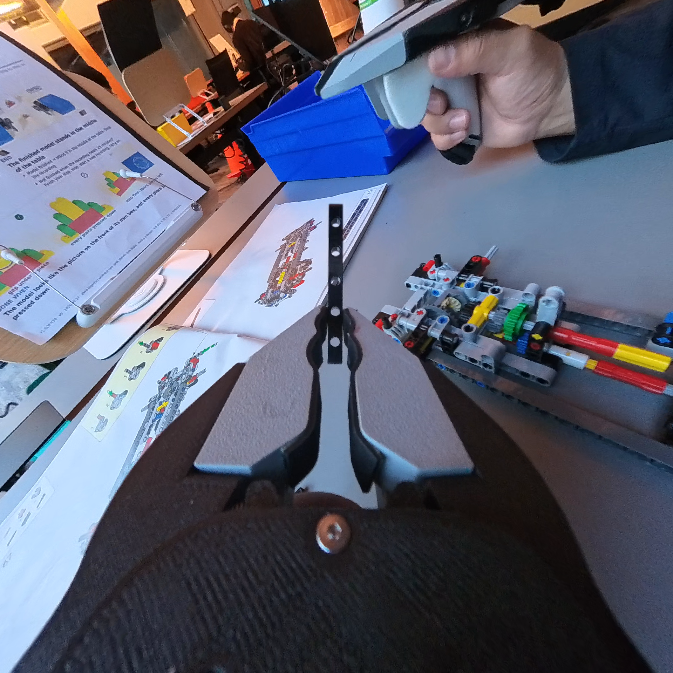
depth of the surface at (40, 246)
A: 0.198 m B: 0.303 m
B

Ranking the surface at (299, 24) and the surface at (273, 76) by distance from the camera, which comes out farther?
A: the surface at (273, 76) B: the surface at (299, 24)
A

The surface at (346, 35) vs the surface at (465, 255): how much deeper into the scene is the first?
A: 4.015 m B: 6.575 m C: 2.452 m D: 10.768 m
C

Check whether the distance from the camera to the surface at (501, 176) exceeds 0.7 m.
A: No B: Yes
A

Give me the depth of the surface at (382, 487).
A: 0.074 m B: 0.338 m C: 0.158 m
A

